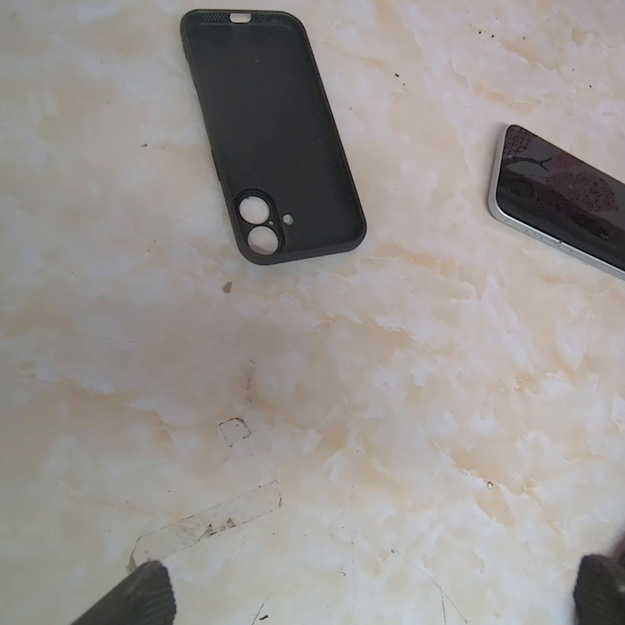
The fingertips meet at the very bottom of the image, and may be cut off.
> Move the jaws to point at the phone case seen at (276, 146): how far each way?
left 5.1 centimetres / up 7.2 centimetres
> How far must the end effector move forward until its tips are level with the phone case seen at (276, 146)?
20.9 centimetres
